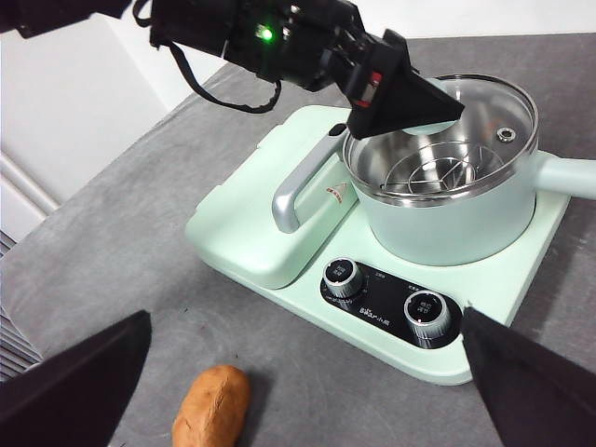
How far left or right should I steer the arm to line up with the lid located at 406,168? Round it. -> 9 centimetres right
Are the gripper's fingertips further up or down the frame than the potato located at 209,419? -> Up
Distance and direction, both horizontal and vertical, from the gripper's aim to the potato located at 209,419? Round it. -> 8 centimetres left and 22 centimetres down
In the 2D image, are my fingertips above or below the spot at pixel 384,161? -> Below
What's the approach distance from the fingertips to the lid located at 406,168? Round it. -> Roughly 27 centimetres
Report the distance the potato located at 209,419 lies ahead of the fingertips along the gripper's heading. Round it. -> Roughly 17 centimetres
